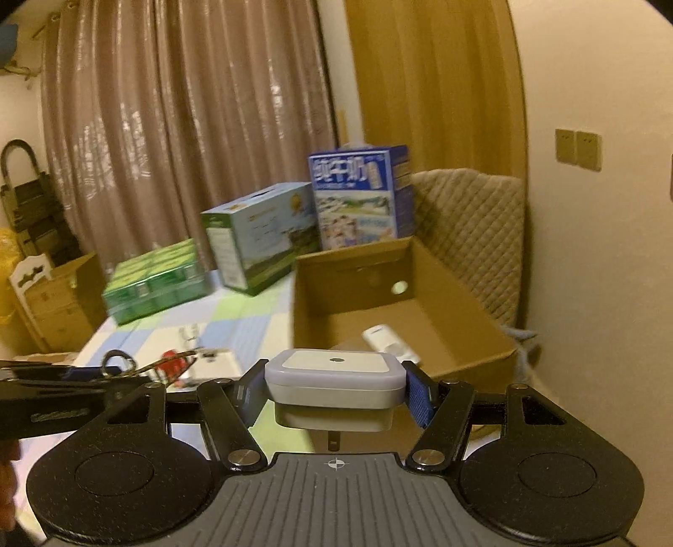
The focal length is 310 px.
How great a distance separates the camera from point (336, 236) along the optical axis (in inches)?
30.80

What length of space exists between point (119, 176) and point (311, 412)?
6.357 ft

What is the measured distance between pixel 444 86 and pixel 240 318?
767 mm

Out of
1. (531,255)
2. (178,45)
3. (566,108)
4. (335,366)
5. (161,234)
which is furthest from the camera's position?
(161,234)

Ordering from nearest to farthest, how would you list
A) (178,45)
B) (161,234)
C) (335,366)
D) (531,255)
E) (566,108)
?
(335,366), (566,108), (531,255), (178,45), (161,234)

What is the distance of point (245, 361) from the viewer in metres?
0.51

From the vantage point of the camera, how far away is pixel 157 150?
1.40 metres

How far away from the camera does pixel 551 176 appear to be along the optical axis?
0.68 m

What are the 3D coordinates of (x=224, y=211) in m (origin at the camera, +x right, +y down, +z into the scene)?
(-0.237, -0.171, 0.631)

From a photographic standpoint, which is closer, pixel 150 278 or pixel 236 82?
pixel 150 278

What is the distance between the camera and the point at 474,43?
598 millimetres

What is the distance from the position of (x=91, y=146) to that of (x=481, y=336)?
208.8 cm

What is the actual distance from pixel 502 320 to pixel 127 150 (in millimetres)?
1968

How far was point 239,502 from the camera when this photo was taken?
44mm

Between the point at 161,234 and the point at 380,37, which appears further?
the point at 161,234

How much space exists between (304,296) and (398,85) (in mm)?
582

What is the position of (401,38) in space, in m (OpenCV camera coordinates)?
(0.168, -0.645, 0.598)

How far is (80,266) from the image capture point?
103.2cm

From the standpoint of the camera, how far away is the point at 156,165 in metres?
1.44

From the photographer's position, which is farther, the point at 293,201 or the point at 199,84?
the point at 199,84

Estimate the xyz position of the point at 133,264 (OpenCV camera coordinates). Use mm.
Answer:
(-569, -77, 760)

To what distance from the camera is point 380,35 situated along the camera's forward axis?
1.949 ft

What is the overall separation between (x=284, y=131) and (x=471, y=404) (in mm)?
1566
